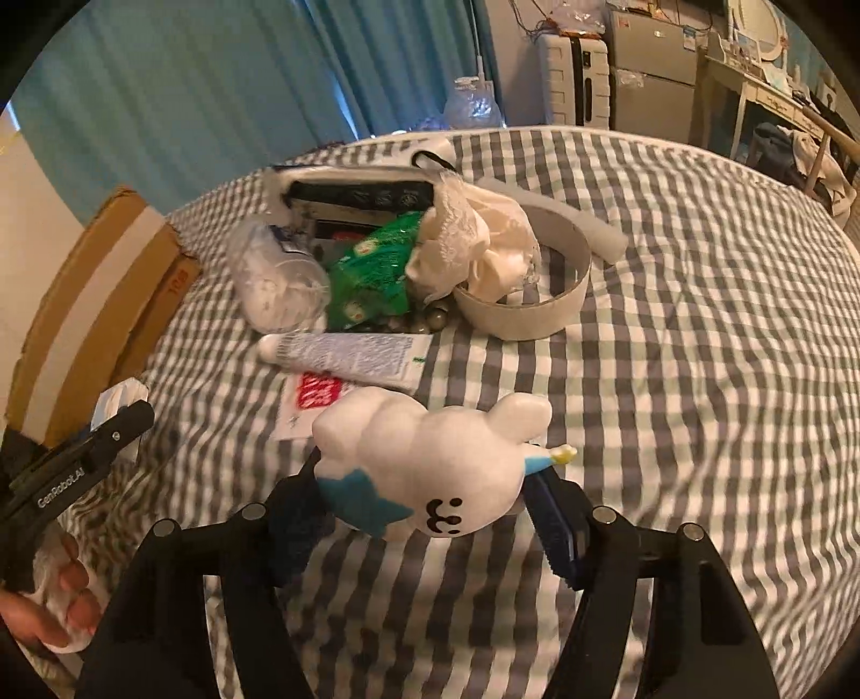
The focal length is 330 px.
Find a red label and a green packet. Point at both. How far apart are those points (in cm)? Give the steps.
Red label: at (317, 391), depth ≈ 18.3 cm
Green packet: at (368, 280), depth ≈ 16.5 cm
Difference in the image plane ≈ 6.8 cm
Depth difference = 18.3 − 16.5 = 1.8 cm
Total distance = √(difference in the image plane² + depth difference²) = √(6.8² + 1.8²) = 7.0 cm
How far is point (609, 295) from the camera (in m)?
0.17
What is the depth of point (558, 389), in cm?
15.9
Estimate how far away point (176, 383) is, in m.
0.23
